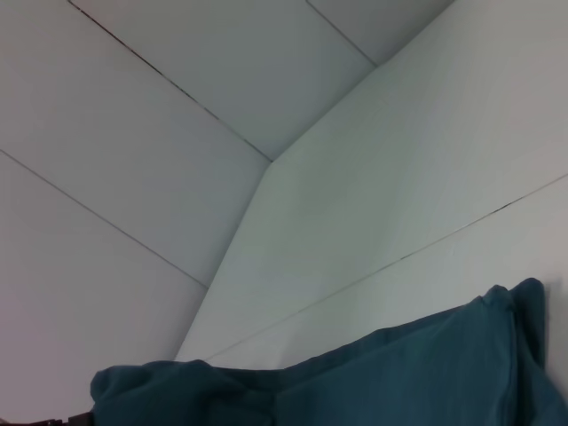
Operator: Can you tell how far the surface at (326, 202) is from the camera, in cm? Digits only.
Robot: 83.3
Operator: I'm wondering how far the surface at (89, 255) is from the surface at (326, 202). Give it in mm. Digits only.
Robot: 474
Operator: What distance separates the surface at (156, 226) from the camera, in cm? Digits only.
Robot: 111.3
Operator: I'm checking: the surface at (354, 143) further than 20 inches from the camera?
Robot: Yes.
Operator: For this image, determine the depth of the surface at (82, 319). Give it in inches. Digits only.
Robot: 37.6
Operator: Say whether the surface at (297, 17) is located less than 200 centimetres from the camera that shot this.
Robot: Yes.
